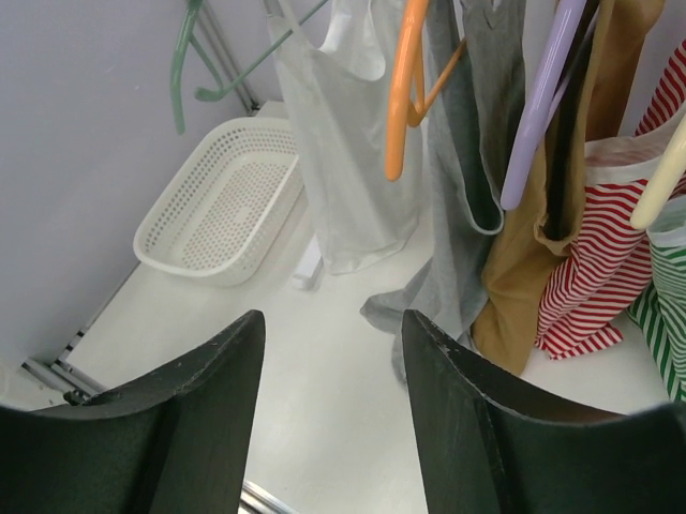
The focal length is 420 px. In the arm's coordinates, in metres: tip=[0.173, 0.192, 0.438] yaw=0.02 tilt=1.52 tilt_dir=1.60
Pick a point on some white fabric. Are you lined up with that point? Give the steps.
White fabric: at (337, 82)
Where the gripper would land, going straight down: (434, 492)
Gap right in the picture ~ -0.029 m
Gap up in the picture ~ 0.342 m
Picture right, in the arm's axes = (cos(yaw), sin(yaw)) = (cos(0.02), sin(0.02)) = (1.000, 0.020)
Picture up, in the arm's axes = (-sin(yaw), cos(yaw)) = (-0.020, 1.000)
Move = gap right * picture right + gap up * picture up = -0.029 * (1.000, 0.020) + 0.342 * (-0.020, 1.000) = (-0.036, 0.341) m
Goal = tip + move = (0.173, 0.192) + (-0.036, 0.341) = (0.137, 0.533) m
Length of the move = sqrt((-0.036)**2 + 0.341**2) = 0.343 m
Lined up (within 0.02 m)? 0.343 >= 0.02, so no
